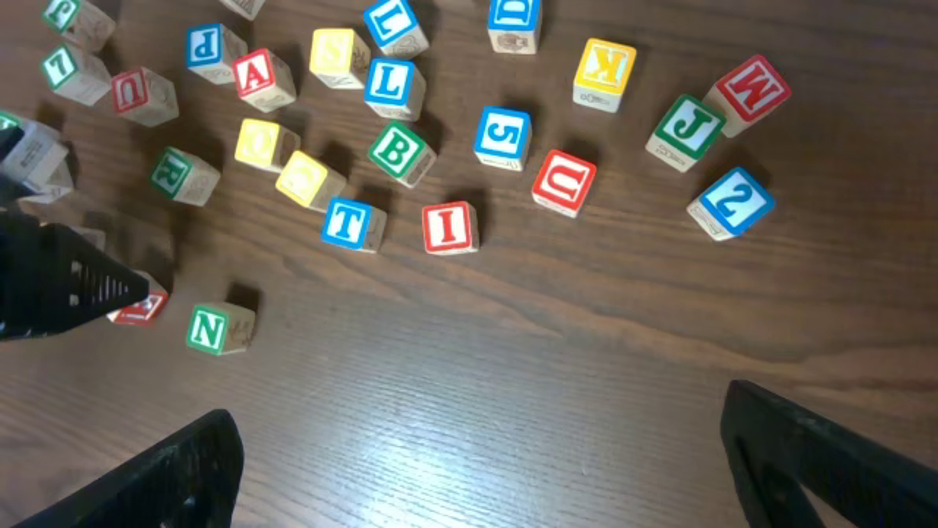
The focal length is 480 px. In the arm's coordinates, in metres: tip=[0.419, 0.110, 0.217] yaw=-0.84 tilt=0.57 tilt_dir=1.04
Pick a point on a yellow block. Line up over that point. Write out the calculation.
Yellow block: pixel (607, 60)
Going straight down, the gripper lands at: (529, 351)
Offset right in the picture ≈ 0.051 m
Offset up in the picture ≈ 0.175 m
Picture right, in the arm's axes = (cos(yaw), sin(yaw)) = (cos(-0.84), sin(-0.84)) = (0.667, -0.745)
Picture up, in the arm's axes = (-sin(yaw), cos(yaw)) = (0.745, 0.667)
Move = offset right · picture right + offset up · picture up = 0.051 · (0.667, -0.745) + 0.175 · (0.745, 0.667) = (0.164, 0.079) m
Goal = tip + move = (0.419, 0.110) + (0.164, 0.079) = (0.583, 0.189) m
Distance to move = √(0.164² + 0.079²) = 0.182 m
Lined up before moving (within 0.02 m)? 0.182 ≥ 0.02, so no
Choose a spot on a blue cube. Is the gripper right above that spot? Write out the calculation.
Blue cube: pixel (503, 138)
Going straight down, the gripper lands at: (529, 351)
Offset right in the picture ≈ -0.013 m
Offset up in the picture ≈ 0.131 m
Picture right, in the arm's axes = (cos(yaw), sin(yaw)) = (cos(-0.84), sin(-0.84)) = (0.667, -0.745)
Picture up, in the arm's axes = (-sin(yaw), cos(yaw)) = (0.745, 0.667)
Move = offset right · picture right + offset up · picture up = -0.013 · (0.667, -0.745) + 0.131 · (0.745, 0.667) = (0.089, 0.097) m
Goal = tip + move = (0.419, 0.110) + (0.089, 0.097) = (0.508, 0.207) m
Distance to move = √(0.089² + 0.097²) = 0.132 m
Lined up (within 0.02 m)? 0.132 ≥ 0.02, so no
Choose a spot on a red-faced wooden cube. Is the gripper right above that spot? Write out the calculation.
Red-faced wooden cube: pixel (138, 314)
Going straight down, the gripper lands at: (529, 351)
Offset right in the picture ≈ -0.293 m
Offset up in the picture ≈ 0.022 m
Picture right, in the arm's axes = (cos(yaw), sin(yaw)) = (cos(-0.84), sin(-0.84)) = (0.667, -0.745)
Picture up, in the arm's axes = (-sin(yaw), cos(yaw)) = (0.745, 0.667)
Move = offset right · picture right + offset up · picture up = -0.293 · (0.667, -0.745) + 0.022 · (0.745, 0.667) = (-0.179, 0.233) m
Goal = tip + move = (0.419, 0.110) + (-0.179, 0.233) = (0.240, 0.343) m
Distance to move = √((-0.179)² + 0.233²) = 0.294 m
Lined up (within 0.02 m)? 0.294 ≥ 0.02, so no
